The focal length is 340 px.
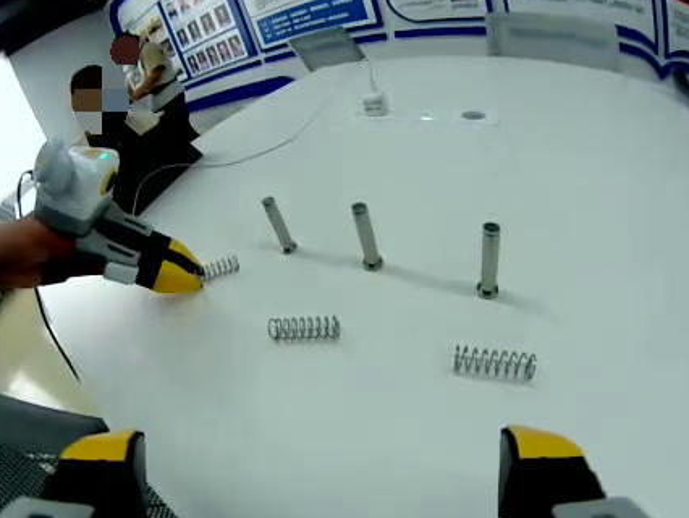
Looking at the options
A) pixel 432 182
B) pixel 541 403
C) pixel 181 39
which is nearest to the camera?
pixel 541 403

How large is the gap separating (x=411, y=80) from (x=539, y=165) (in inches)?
19.79

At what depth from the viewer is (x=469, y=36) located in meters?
1.69

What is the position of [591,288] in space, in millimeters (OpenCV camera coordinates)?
(185, 20, 205)

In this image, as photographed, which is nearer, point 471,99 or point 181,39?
point 471,99

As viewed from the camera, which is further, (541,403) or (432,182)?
(432,182)

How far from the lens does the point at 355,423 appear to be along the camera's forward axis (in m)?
0.18

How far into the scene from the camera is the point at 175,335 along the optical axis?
0.891 ft

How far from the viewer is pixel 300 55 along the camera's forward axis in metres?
1.35

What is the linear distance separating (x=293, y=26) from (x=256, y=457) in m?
2.83

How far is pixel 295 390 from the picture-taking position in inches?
8.18

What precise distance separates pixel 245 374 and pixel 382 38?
2412 mm

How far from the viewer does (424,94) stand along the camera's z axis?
0.61 meters

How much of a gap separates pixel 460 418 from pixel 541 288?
11.5 cm

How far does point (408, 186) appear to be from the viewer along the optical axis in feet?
1.18

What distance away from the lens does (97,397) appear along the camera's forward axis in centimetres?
23.2

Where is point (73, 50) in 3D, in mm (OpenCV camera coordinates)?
(-3386, -2757, 2688)

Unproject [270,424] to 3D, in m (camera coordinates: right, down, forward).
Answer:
(-0.045, 0.104, 0.192)

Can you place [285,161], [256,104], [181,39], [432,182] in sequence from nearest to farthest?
1. [432,182]
2. [285,161]
3. [256,104]
4. [181,39]

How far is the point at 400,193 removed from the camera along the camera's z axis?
35.4cm

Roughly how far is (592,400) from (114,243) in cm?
38.1

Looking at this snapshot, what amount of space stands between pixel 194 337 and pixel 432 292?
0.20 meters
